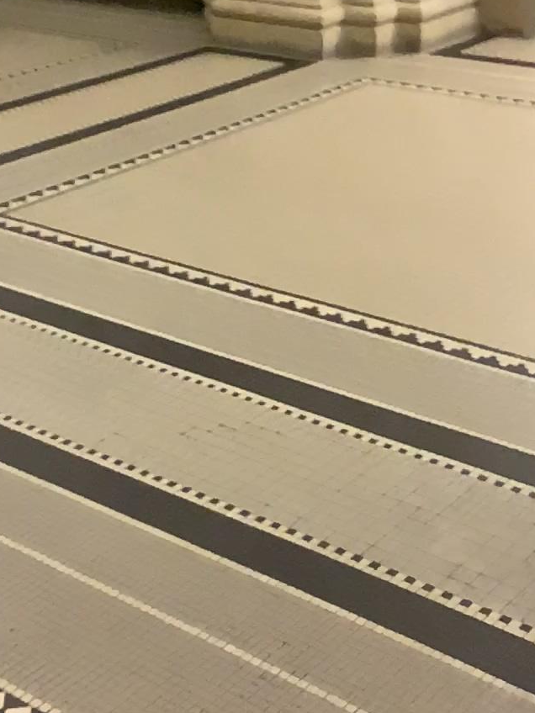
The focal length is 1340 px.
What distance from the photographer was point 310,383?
332 cm

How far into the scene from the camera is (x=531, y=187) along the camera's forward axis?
4.41m

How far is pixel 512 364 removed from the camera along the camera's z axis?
337 centimetres

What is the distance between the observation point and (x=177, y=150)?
4.74 meters

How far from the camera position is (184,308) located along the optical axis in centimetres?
376

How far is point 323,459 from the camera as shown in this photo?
2966mm

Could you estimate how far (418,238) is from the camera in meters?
4.12

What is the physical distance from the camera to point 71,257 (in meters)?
4.07

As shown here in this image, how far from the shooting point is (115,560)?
2642 millimetres
